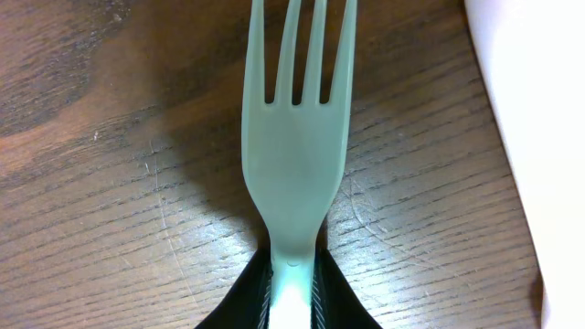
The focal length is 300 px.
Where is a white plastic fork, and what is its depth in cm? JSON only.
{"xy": [293, 133], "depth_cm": 7.5}
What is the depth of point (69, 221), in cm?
9.3
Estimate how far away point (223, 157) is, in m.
0.081
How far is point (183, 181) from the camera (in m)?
0.085
